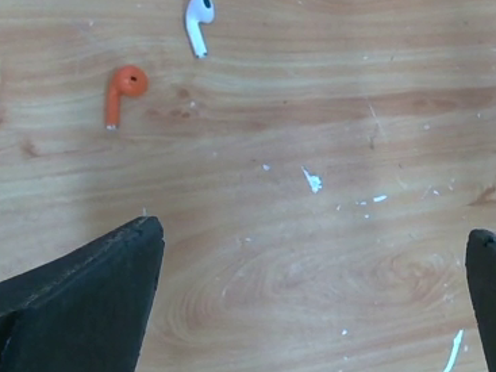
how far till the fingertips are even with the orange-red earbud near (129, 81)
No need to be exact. 11 centimeters.
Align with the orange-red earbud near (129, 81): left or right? Left.
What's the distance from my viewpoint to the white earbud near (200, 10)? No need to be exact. 27 centimeters.
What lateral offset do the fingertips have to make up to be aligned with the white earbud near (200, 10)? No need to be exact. 6 centimeters to the left.
